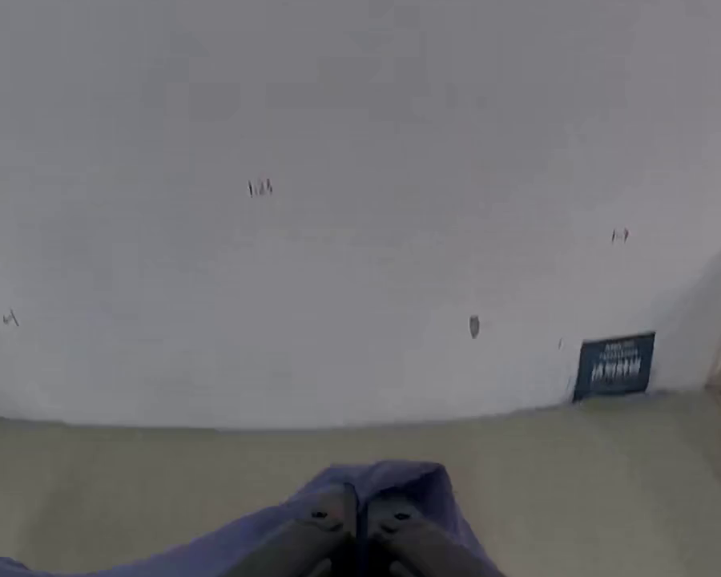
What's the depth of the point at x=236, y=447 in this frame (mm)?
=> 838 millimetres, roughly.
how far away is the point at x=98, y=497 from the point at x=209, y=397
(in mm)
=> Best guess: 307 millimetres.
How much distance separates the camera from the point at x=98, y=497 (mm)?
=> It's about 710 millimetres away.
What is the distance between the point at x=534, y=412 and the point at x=193, y=436, measured point to point (mm)?
=> roughly 698 millimetres
